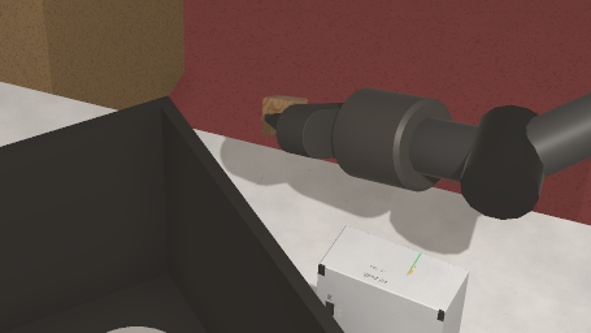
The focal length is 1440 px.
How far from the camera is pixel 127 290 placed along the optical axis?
3.616ft

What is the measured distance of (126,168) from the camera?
40.37 inches

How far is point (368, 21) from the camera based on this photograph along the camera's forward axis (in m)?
2.86

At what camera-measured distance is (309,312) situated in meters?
0.87

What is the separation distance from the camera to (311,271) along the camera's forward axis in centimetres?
112.8

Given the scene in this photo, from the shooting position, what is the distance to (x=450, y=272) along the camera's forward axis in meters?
0.88

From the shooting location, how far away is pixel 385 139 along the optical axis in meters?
0.99

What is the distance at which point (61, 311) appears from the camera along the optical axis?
3.556ft
